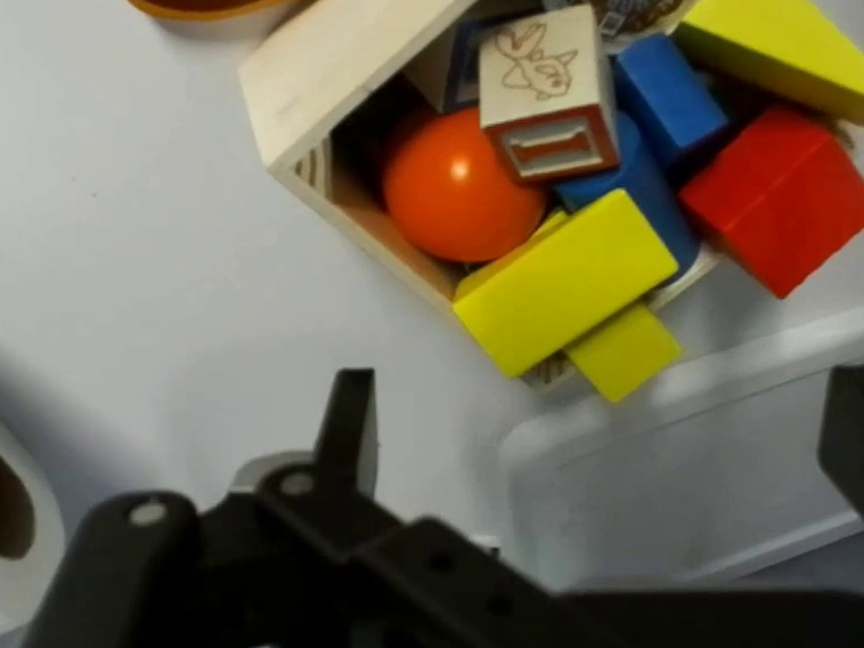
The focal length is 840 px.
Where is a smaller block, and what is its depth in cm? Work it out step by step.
Pixel: (624, 351)
Endpoints: (588, 379), (662, 324)
Size in the image = √((662 − 588)² + (379 − 324)²) = 92 px
Physical size ≈ 2.8 cm
Depth = focal length × physical size ÷ size in the image = 840 × 2.8 ÷ 92 = 25.6 cm
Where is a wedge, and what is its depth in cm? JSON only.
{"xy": [789, 39], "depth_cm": 20.5}
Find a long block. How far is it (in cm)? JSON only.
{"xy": [568, 281], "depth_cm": 23.4}
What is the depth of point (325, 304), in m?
0.311
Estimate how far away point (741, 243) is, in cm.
23.3
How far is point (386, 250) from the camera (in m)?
0.226
